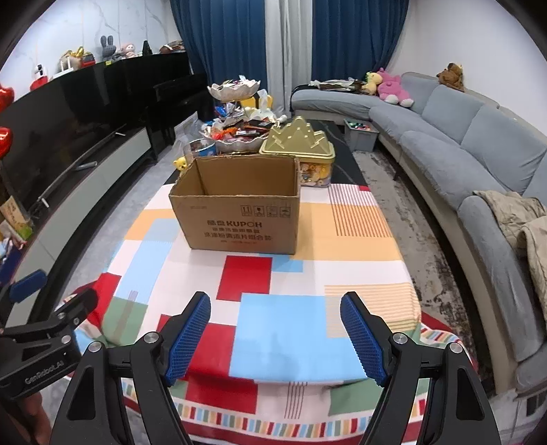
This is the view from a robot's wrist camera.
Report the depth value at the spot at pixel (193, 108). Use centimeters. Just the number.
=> 196.6
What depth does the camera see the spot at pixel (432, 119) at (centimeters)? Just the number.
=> 139.1
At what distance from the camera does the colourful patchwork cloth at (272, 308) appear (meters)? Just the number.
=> 0.349
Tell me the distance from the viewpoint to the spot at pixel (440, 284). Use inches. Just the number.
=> 29.5
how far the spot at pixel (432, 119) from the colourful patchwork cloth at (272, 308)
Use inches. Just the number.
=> 82.4
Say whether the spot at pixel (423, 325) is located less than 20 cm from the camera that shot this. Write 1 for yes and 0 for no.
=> 0
